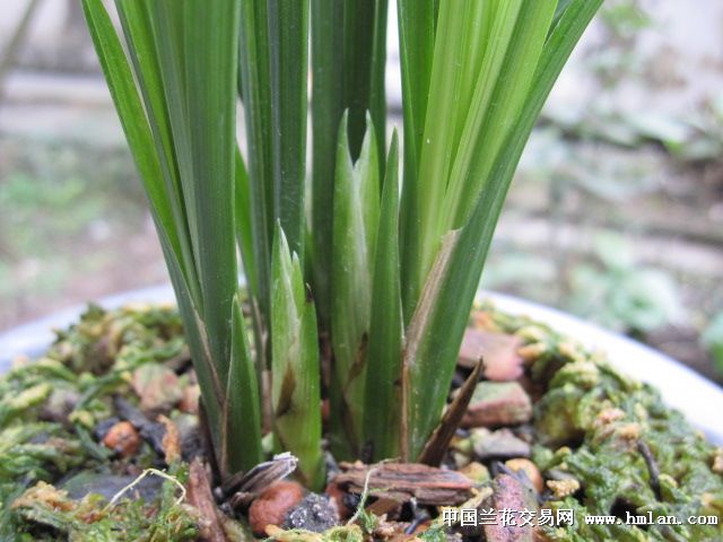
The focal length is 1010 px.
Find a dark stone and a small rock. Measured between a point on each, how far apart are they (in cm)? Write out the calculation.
Dark stone: at (313, 514), depth ≈ 20.0 cm
Small rock: at (498, 405), depth ≈ 23.5 cm
Gap across the image ≈ 4.5 cm
Depth gap = 23.5 - 20.0 = 3.5 cm
Straight-line distance = sqrt(gap across the image^2 + depth gap^2) = sqrt(4.5^2 + 3.5^2) = 5.7 cm
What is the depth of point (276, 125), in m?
0.20
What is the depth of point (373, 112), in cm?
21.4
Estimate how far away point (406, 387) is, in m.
0.20
